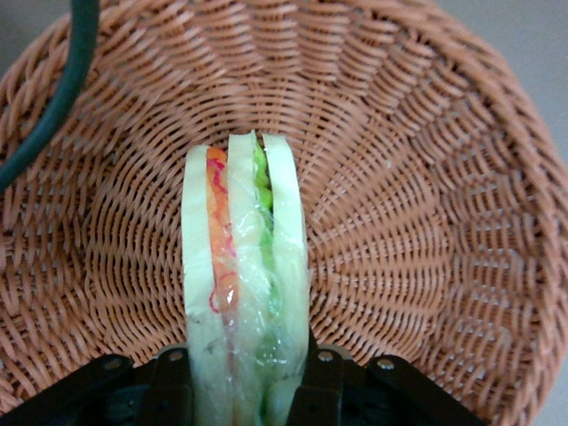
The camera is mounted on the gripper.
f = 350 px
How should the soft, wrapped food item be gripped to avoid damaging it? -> Gently, with light, even pressure.
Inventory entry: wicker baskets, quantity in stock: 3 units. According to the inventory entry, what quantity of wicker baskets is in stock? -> 3 units
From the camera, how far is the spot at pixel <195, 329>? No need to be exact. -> 115 mm.
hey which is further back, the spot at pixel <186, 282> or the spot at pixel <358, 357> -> The spot at pixel <358, 357>.
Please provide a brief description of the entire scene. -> A black gripper is positioned around a layered item in clear wrapping, which has white layers with orange and green fillings. Beneath it is a round, woven wicker basket, and part of a dark green curved bar is visible at the upper left. A plain grey surface can be seen beyond the rim.
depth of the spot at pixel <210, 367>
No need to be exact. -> 111 mm.
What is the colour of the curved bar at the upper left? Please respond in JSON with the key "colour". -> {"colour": "dark green"}
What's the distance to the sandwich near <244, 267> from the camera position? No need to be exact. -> 120 mm.
